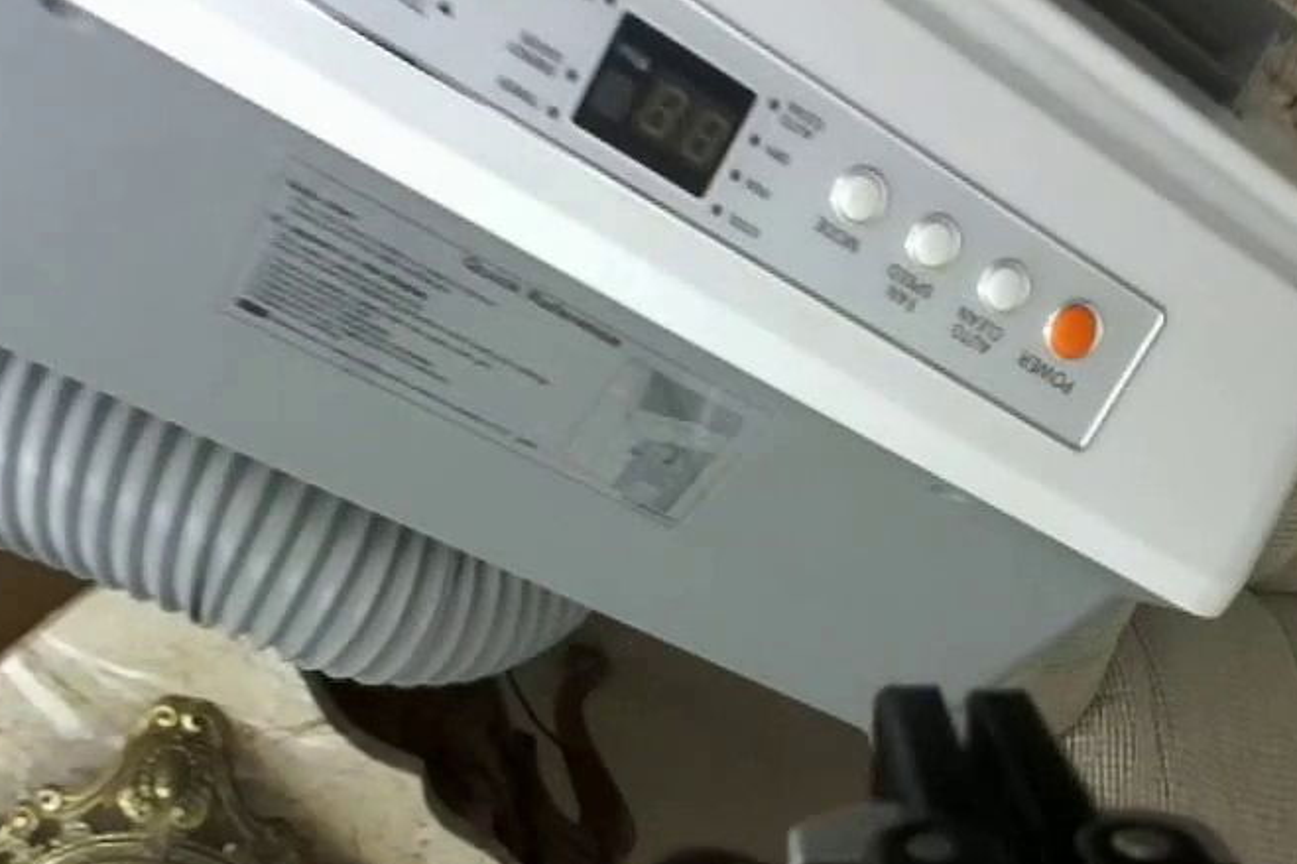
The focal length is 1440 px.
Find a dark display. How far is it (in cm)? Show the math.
Pixel: (664, 105)
Edges: (598, 66), (729, 147)
Size in the image = √((729 - 598)² + (147 - 66)²) = 154 px
True size ≈ 3.9 cm
Distance from the camera = focal length · true size / size in the image = 1440 · 3.9 / 154 = 36.5 cm
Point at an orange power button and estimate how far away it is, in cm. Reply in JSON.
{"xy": [1071, 333], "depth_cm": 41.6}
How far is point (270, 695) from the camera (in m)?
0.755
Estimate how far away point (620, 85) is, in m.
0.363
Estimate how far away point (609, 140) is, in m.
0.367
